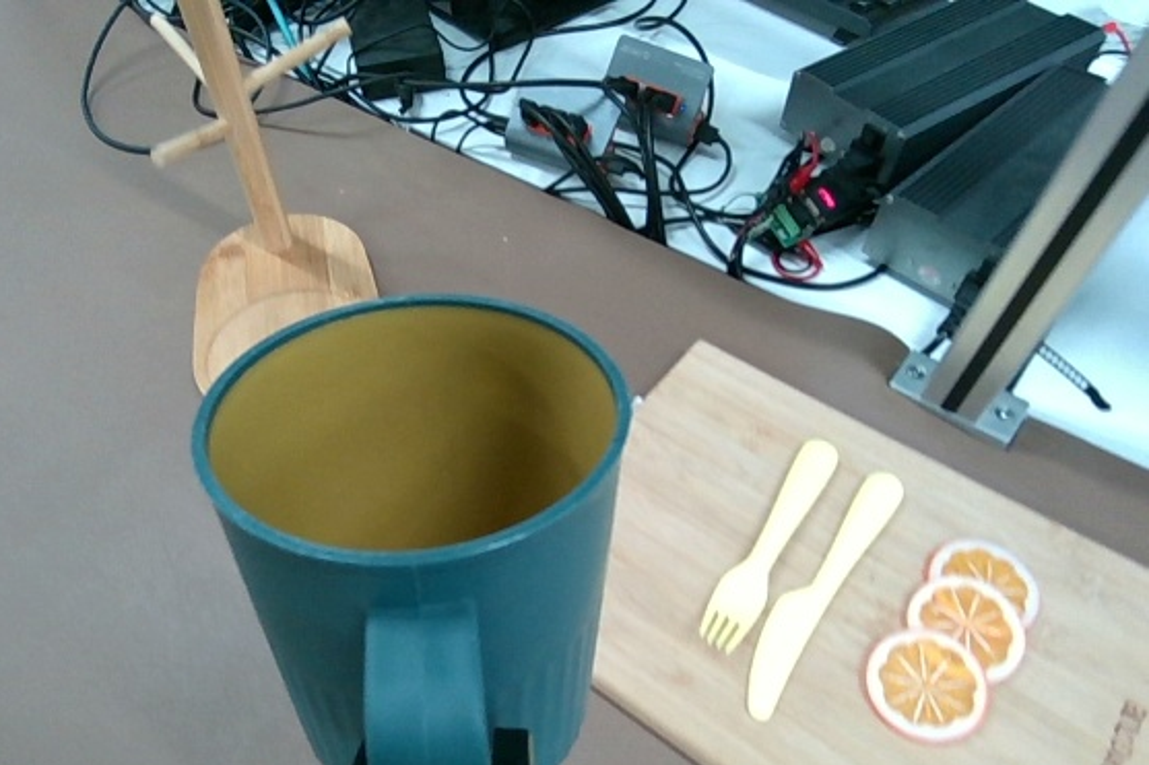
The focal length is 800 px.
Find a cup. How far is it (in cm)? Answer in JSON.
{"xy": [409, 454], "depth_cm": 19.2}
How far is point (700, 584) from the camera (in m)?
0.444
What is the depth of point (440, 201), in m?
0.665
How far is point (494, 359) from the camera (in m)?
0.176
